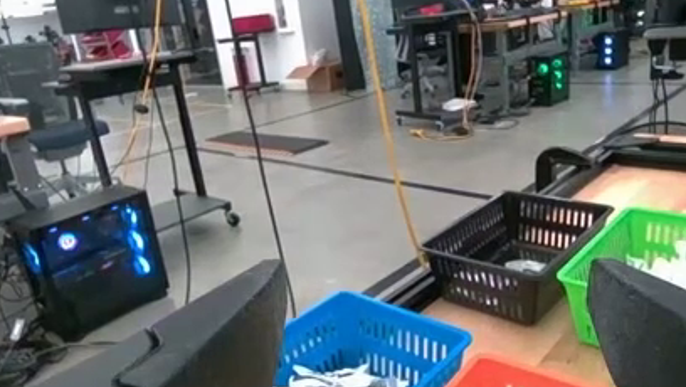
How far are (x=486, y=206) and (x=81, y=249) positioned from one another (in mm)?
1840

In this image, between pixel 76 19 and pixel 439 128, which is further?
pixel 439 128

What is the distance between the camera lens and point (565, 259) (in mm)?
409

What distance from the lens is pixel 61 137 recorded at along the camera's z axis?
8.962 ft

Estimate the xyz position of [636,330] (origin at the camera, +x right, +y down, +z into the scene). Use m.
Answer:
(0.048, 0.022, 0.086)

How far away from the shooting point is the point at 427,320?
328 mm

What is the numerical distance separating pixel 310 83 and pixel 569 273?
506.6cm

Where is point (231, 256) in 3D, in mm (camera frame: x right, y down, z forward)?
(-472, 269, 2378)

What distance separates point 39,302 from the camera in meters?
2.044

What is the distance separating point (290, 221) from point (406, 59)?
85.54 inches

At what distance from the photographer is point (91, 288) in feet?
6.694

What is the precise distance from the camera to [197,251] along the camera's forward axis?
2484 millimetres

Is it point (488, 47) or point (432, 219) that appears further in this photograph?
point (488, 47)

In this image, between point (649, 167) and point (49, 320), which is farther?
point (49, 320)

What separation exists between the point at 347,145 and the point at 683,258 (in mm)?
3405

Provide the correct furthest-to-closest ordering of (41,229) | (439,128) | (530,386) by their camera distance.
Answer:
(439,128)
(41,229)
(530,386)

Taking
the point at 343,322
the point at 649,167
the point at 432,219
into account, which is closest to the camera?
the point at 343,322

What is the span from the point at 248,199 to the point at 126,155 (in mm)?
847

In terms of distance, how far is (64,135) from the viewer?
9.010 ft

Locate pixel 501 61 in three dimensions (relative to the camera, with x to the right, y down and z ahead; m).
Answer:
(1.118, -0.926, 3.726)

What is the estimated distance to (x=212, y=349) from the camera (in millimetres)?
74

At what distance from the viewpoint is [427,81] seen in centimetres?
424.0

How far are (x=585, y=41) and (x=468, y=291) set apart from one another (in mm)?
4889
